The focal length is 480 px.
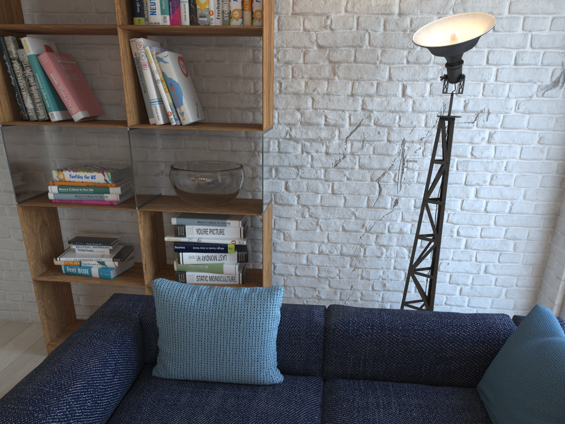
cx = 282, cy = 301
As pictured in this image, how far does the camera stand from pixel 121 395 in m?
1.85

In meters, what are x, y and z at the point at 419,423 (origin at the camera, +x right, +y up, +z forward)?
(0.49, -0.44, 1.73)

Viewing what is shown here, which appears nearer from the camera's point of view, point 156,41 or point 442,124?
point 442,124

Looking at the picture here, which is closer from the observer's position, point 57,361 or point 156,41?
point 57,361

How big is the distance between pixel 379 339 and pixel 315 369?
31 cm

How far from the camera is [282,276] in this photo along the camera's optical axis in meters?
2.99

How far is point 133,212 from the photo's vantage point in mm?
2926

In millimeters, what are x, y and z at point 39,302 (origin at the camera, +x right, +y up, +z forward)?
(-1407, -6, 2784)

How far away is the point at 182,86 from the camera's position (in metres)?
2.34

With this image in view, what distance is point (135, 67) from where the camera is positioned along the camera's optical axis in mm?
2342

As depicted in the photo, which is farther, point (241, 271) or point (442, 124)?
point (241, 271)

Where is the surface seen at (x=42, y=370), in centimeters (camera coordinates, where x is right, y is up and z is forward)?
(-80, -23, 161)

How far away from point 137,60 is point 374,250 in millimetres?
1605

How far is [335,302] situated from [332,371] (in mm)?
1021

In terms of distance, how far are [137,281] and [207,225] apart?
52 centimetres

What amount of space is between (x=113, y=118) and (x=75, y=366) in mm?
1667

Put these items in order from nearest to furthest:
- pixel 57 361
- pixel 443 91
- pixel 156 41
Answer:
1. pixel 57 361
2. pixel 443 91
3. pixel 156 41

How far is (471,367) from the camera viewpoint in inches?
77.1

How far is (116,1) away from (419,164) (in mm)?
1671

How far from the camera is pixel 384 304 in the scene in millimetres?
2997

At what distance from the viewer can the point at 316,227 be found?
2.84 metres

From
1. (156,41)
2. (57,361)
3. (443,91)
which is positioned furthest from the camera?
(156,41)

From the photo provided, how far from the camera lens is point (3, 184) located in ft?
9.66
